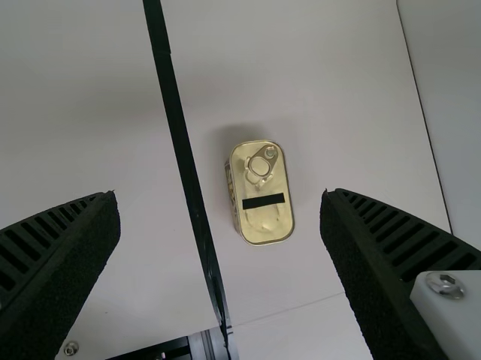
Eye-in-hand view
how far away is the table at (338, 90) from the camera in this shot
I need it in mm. around 363mm
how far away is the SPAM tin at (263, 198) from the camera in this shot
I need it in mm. around 289mm
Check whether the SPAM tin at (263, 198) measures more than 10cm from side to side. no
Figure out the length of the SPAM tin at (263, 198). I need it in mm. around 101mm
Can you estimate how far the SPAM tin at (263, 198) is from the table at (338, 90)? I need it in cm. around 17.8cm
